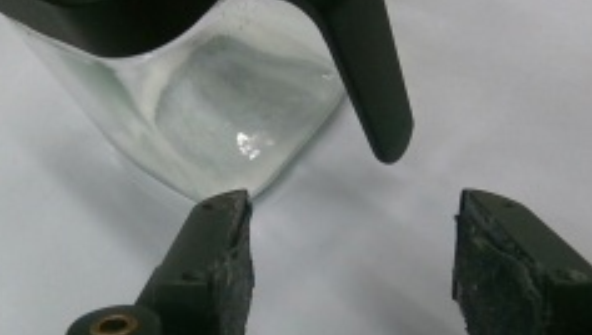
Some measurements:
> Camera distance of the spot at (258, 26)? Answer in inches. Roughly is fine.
9 in or so.
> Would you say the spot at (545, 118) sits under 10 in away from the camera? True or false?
true
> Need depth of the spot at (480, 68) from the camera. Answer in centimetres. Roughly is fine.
Estimated at 18 cm.
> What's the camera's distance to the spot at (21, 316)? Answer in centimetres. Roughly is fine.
Estimated at 17 cm.
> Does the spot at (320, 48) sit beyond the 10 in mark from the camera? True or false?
false
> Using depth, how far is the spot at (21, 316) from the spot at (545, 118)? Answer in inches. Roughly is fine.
Roughly 7 in in a straight line.
